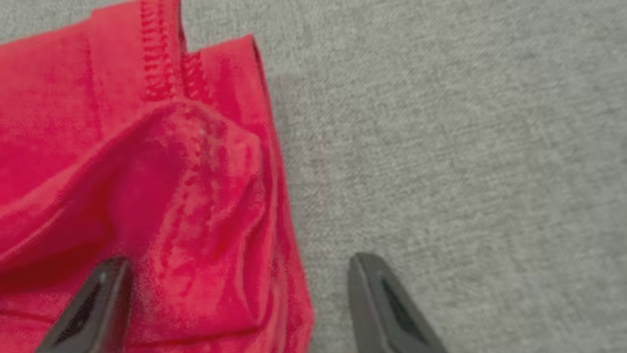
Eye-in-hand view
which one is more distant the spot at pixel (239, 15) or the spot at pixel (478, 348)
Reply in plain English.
The spot at pixel (239, 15), by depth.
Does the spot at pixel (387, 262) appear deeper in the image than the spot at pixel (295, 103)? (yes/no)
No.
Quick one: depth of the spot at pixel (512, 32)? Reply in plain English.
The depth is 13.0 cm.
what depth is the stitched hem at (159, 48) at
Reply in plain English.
About 11.6 cm.
